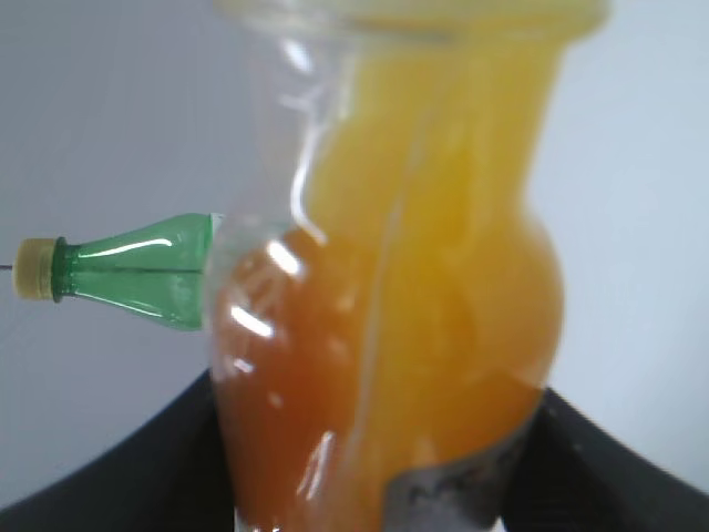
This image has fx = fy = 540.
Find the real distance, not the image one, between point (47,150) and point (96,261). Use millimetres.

152 mm

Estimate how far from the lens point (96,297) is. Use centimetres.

26.4 cm

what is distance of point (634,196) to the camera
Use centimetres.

21.8 cm

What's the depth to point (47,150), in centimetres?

36.5 cm

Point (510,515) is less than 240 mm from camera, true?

yes

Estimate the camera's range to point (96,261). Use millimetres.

259 mm

